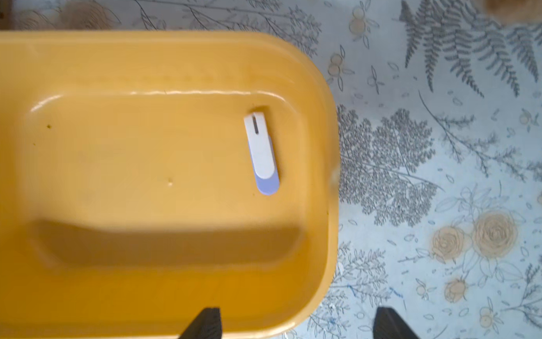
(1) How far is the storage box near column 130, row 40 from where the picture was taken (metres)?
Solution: 0.150
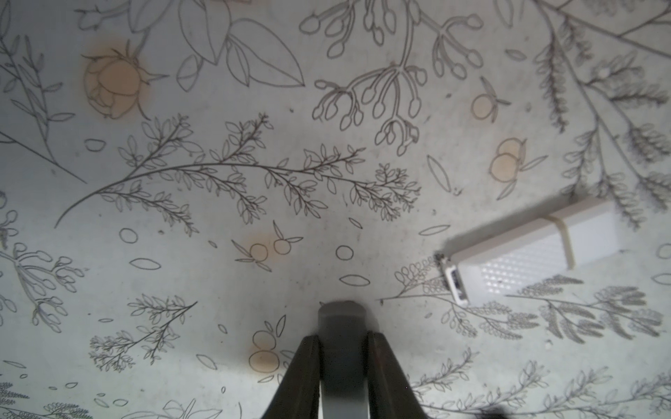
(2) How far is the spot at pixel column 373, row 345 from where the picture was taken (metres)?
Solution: 0.083
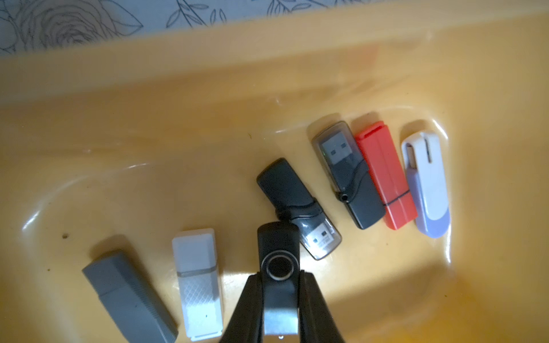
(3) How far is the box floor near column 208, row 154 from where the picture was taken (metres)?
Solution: 0.088
